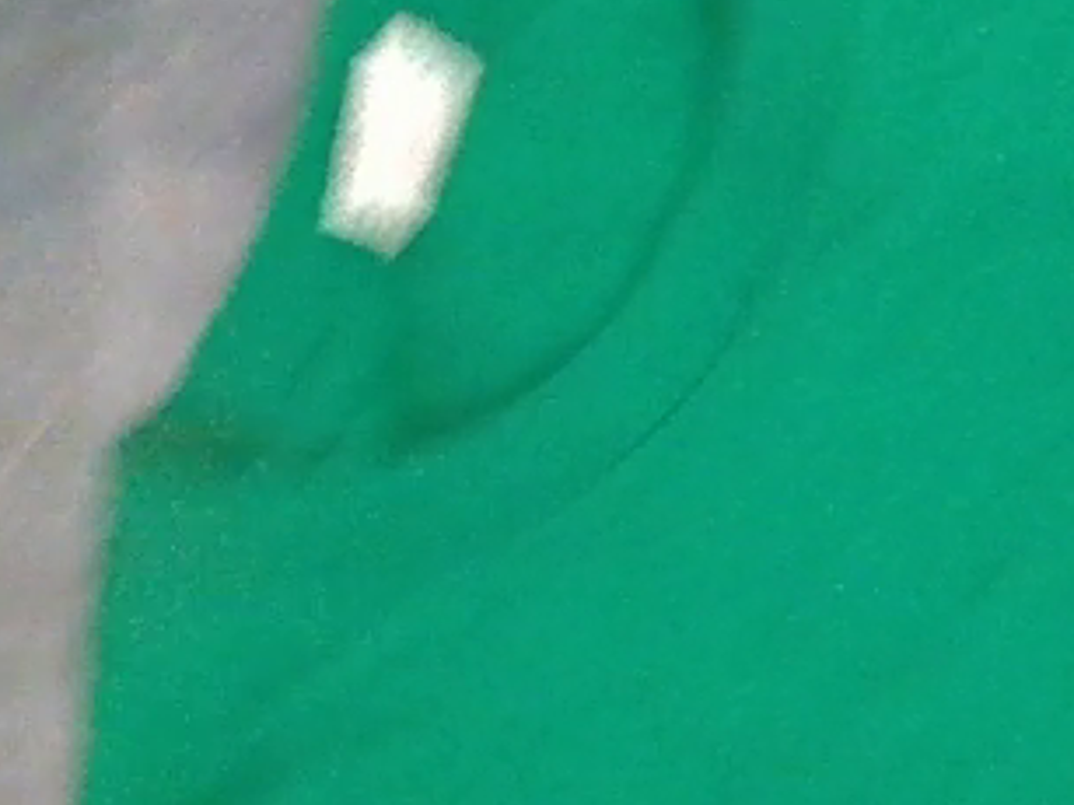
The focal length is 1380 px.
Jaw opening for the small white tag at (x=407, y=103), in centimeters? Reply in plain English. The small white tag at (x=407, y=103) measures 2 cm across.
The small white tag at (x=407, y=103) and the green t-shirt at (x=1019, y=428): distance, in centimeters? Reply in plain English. The vector from the small white tag at (x=407, y=103) to the green t-shirt at (x=1019, y=428) has a length of 13 cm.
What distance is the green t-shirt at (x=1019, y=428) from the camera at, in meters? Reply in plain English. The distance from the camera to the green t-shirt at (x=1019, y=428) is 0.25 m.
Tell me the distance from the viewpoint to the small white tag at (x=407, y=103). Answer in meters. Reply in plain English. The distance between the lens and the small white tag at (x=407, y=103) is 0.25 m.
